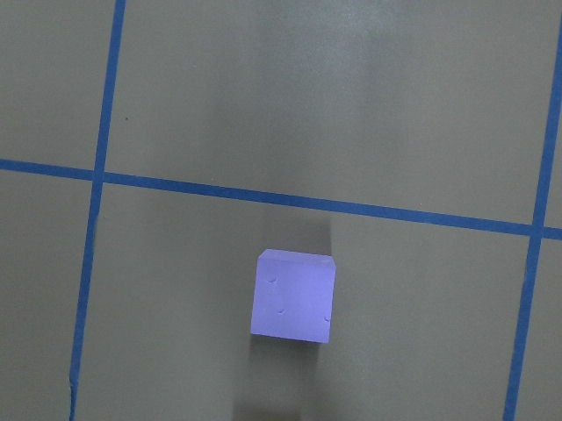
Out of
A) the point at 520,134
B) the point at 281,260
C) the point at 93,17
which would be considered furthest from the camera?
the point at 93,17

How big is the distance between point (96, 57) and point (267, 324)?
292 millimetres

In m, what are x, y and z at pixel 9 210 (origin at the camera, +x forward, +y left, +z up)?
(0.390, 0.262, -0.001)

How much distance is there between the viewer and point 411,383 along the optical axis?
0.367 m

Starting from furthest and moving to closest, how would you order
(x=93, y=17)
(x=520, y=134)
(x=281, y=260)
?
(x=93, y=17) > (x=520, y=134) > (x=281, y=260)

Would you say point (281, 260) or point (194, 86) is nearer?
point (281, 260)

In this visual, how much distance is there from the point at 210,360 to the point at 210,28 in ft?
1.011

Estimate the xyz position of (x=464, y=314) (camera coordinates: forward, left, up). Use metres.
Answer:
(0.363, -0.164, -0.095)

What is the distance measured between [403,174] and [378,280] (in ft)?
0.324

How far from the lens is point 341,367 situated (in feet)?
1.218

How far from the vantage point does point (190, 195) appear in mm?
378

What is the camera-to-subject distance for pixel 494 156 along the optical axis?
0.359 metres

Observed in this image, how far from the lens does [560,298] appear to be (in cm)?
35.7

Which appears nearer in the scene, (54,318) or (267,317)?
(267,317)

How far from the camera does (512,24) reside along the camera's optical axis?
355mm

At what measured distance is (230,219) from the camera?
14.79 inches

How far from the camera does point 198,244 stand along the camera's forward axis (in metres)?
0.378

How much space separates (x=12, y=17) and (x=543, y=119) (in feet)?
1.640

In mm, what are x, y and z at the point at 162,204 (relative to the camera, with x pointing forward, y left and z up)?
(380, 112, 4)

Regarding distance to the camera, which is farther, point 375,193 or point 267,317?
point 375,193

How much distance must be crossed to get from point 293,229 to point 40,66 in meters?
0.286

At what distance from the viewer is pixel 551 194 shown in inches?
14.02

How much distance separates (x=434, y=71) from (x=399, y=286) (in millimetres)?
195
